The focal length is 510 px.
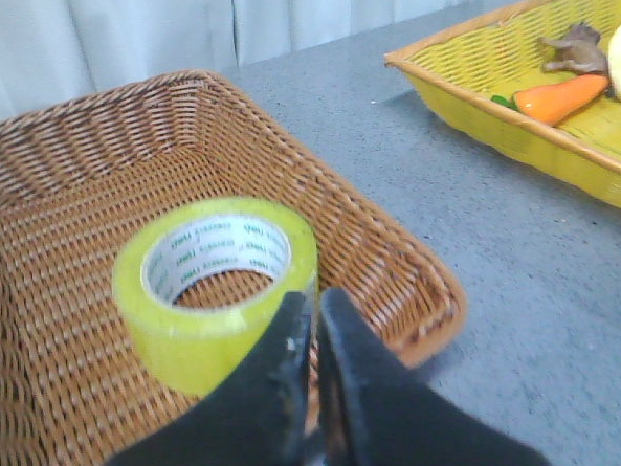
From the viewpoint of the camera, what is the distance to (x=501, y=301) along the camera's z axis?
1.104 ft

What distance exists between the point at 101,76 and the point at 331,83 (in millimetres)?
248

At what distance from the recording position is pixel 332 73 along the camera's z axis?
1.929 feet

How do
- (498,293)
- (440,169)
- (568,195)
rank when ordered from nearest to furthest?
(498,293) → (568,195) → (440,169)

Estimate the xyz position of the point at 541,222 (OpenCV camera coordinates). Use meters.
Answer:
(0.173, -0.008, 0.389)

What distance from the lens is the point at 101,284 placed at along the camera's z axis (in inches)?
13.41

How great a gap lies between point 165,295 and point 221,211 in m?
0.059

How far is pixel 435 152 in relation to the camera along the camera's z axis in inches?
18.17

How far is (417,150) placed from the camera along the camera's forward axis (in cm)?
46.6

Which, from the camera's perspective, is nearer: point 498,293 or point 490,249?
point 498,293

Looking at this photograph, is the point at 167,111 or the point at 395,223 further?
the point at 167,111

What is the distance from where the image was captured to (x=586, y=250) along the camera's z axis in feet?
1.201

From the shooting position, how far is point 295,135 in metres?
0.492

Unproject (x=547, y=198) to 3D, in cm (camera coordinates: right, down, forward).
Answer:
(18.7, -2.7, 40.9)

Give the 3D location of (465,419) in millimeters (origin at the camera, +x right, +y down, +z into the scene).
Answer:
(19, 23, 65)

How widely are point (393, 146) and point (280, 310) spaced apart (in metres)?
0.391

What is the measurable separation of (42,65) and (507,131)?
0.433m

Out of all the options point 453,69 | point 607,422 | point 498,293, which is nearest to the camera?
point 607,422

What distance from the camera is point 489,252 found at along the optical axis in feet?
1.208

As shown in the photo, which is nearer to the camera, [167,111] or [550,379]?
[550,379]

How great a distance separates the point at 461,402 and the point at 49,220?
1.019 feet

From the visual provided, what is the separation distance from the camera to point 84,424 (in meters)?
0.270

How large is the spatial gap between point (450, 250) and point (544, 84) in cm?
27.3
